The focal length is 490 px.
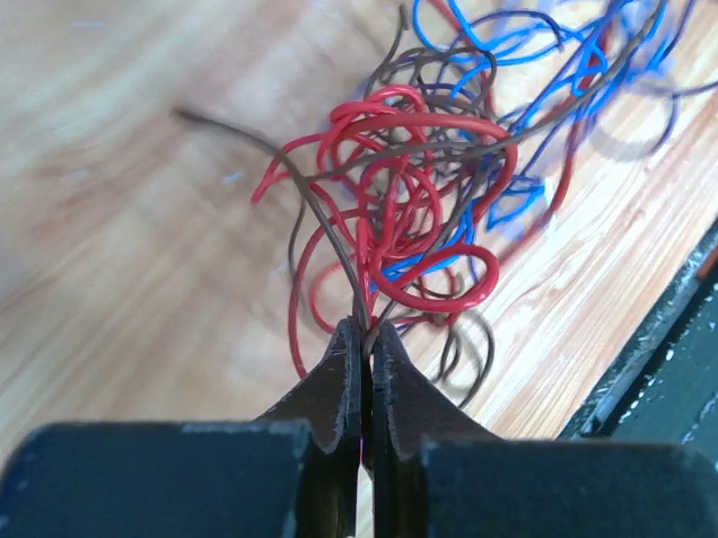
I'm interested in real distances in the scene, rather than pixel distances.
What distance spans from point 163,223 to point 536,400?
0.711 feet

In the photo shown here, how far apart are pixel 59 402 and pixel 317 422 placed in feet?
0.470

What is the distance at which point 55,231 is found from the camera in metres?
0.165

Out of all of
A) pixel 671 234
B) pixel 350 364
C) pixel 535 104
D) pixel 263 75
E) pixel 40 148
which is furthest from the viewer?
pixel 671 234

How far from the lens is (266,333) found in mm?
201

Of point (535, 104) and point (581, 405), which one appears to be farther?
point (581, 405)

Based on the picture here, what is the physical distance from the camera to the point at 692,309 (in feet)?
1.053

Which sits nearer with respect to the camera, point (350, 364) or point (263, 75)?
point (350, 364)

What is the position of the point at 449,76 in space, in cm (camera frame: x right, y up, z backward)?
(4.0, 8.4, -21.3)

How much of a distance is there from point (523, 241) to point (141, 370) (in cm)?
18.4

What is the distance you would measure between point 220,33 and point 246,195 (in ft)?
0.189

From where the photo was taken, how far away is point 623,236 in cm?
27.7

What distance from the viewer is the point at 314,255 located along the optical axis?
0.667ft

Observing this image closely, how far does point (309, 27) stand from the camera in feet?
0.608

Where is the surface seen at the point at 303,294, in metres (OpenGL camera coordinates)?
(-0.023, -0.011, -0.204)

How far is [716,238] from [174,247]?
335 millimetres

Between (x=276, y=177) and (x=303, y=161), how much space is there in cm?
1.3

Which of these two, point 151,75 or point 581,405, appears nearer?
point 151,75

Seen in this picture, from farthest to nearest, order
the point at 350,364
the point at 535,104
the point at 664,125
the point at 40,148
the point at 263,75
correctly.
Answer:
the point at 664,125 → the point at 535,104 → the point at 263,75 → the point at 40,148 → the point at 350,364

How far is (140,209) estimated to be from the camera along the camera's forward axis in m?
0.174

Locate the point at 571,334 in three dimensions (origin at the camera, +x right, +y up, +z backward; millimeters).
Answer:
(122, -37, -275)

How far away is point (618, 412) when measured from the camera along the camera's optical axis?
310 mm

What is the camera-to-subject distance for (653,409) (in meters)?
0.317
